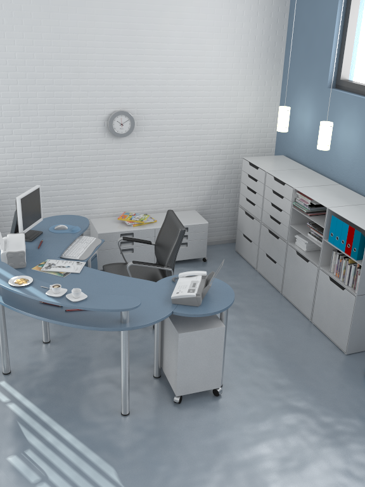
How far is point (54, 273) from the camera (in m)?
4.357
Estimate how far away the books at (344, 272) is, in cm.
482.3
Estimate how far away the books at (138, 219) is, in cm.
611.6
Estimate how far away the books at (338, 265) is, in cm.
492.5
